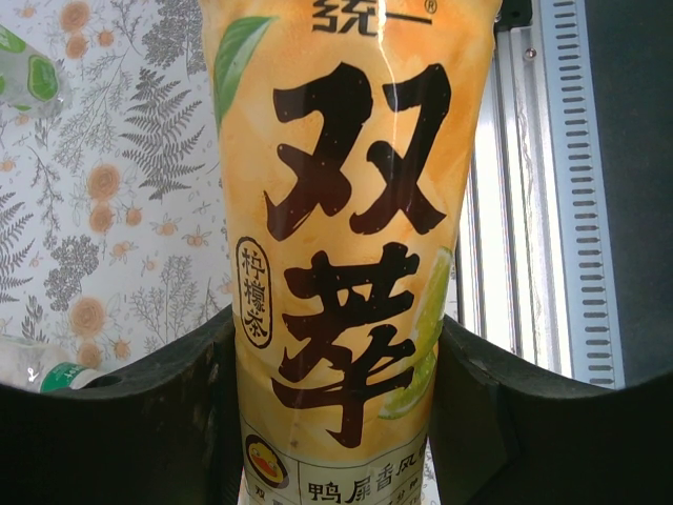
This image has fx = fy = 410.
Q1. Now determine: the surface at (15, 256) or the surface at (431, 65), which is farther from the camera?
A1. The surface at (15, 256).

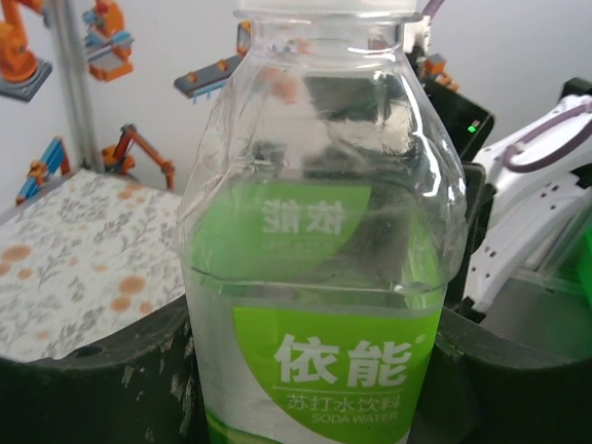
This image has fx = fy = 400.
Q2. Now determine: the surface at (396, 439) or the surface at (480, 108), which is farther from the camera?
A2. The surface at (480, 108).

